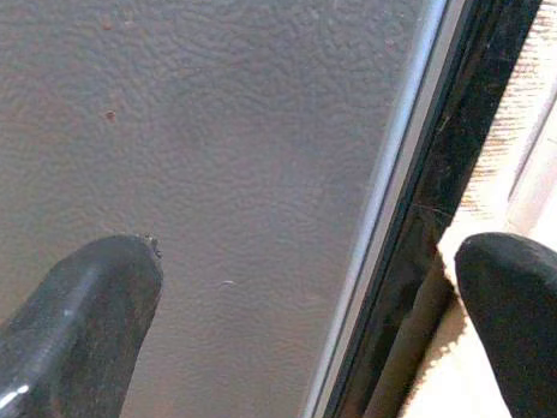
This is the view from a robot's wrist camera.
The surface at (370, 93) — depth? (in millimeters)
approximately 134 mm
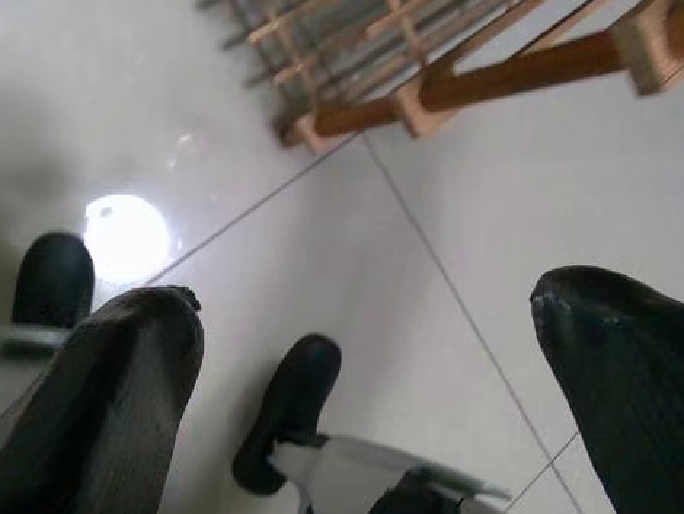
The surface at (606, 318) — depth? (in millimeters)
approximately 81 mm
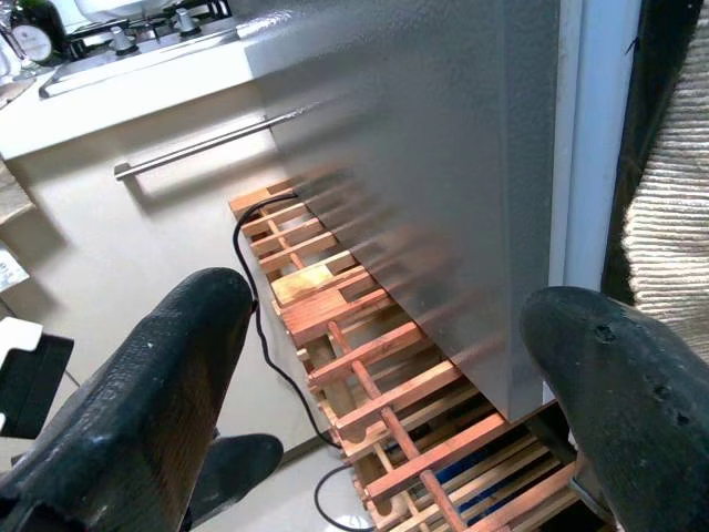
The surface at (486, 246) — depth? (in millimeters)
approximately 188 mm
